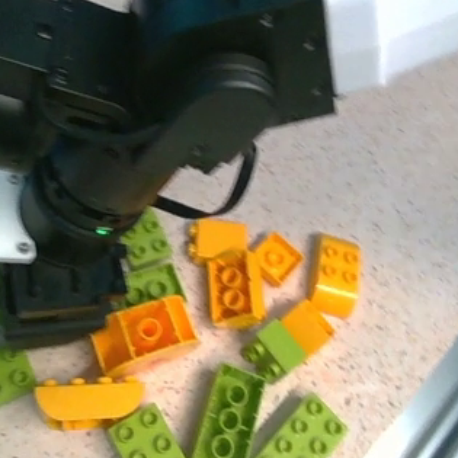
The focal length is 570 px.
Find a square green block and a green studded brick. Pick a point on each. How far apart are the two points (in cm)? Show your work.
Square green block: pixel (231, 412), depth ≈ 34.7 cm
Green studded brick: pixel (274, 351), depth ≈ 36.1 cm
Offset across the image ≈ 4.3 cm
Depth offset = 36.1 - 34.7 = 1.4 cm
Total distance = √(offset across the image² + depth offset²) = √(4.3² + 1.4²) = 4.5 cm
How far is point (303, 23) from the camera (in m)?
0.17
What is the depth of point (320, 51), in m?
0.17
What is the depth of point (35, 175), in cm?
25.7
